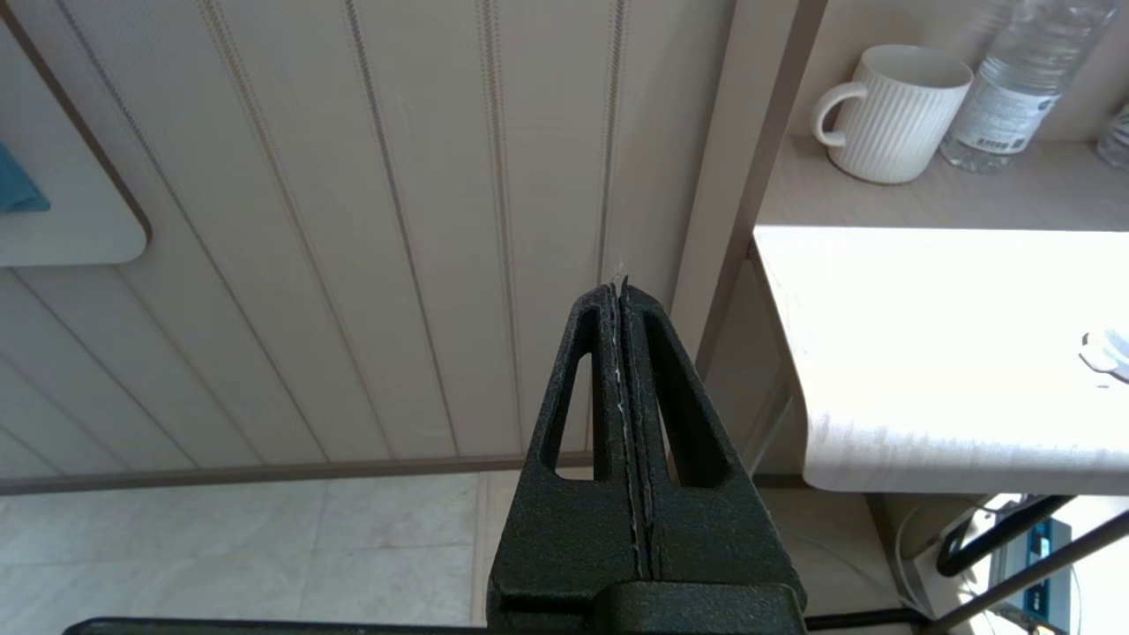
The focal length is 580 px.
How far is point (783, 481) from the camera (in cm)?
105.2
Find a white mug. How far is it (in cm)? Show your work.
Pixel: (903, 95)
Edges: (850, 173), (919, 47)
Apparent size = √((919 − 850)² + (173 − 47)²) = 144 px
Actual size ≈ 11.8 cm
Depth = focal length × actual size / apparent size = 580 × 11.8 / 144 = 47.5 cm
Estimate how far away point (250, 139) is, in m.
0.56
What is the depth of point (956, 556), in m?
0.86
